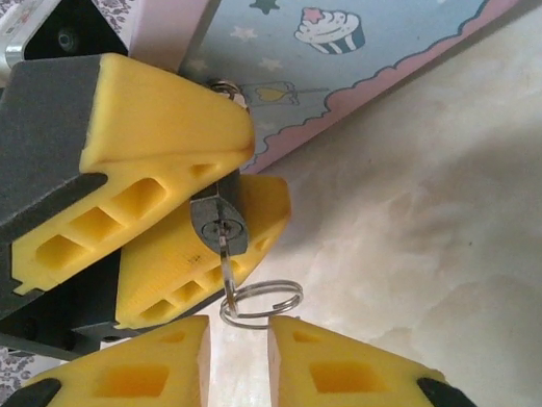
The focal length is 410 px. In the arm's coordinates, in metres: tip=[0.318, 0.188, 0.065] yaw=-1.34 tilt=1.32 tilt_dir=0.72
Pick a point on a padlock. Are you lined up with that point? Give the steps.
Padlock: pixel (216, 227)
Where the gripper would land if lowered straight down: (407, 354)
Offset right in the image ≈ -0.003 m
Offset up in the image ≈ 0.027 m
Image right, in the arm's axes = (cos(yaw), sin(yaw)) = (cos(-1.34), sin(-1.34)) = (0.229, -0.973)
Image up, in the arm's axes = (-sin(yaw), cos(yaw)) = (0.973, 0.229)
Move = offset right × image right + offset up × image up = -0.003 × (0.229, -0.973) + 0.027 × (0.973, 0.229) = (0.026, 0.009) m
New position = tip + move = (0.318, 0.188) + (0.026, 0.009) = (0.344, 0.197) m
Length of the move = √(0.026² + 0.009²) = 0.028 m
Lined up (within 0.02 m)? 0.028 ≥ 0.02, so no
